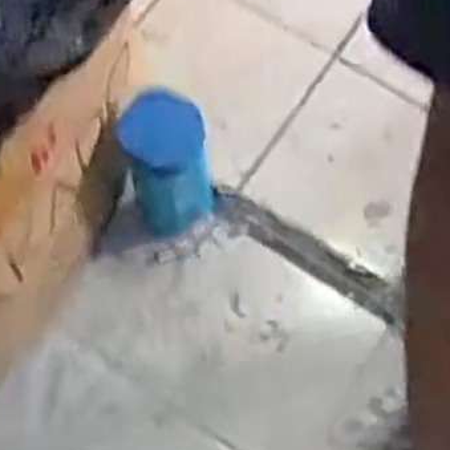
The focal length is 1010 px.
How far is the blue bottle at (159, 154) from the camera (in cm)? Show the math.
Opposite edges: (147, 88), (189, 231)
True size ≈ 13.8 cm
Size in pixels = √((189 - 147)² + (231 - 88)²) = 149 px
Distance from the camera = focal length · true size / size in pixels = 1010 · 13.8 / 149 = 93.5 cm
